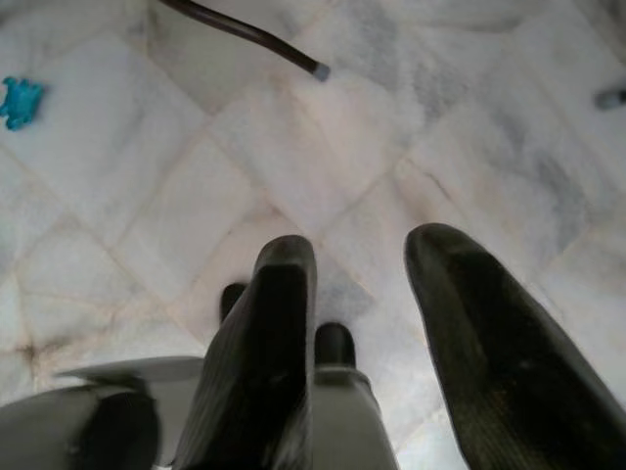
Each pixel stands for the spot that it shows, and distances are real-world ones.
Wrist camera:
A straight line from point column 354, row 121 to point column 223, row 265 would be 31.1 cm long.
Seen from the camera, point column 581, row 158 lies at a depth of 59.6 cm.
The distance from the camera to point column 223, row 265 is 63.3 cm.
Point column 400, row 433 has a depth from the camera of 60.3 cm.
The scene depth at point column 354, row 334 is 61.3 cm.
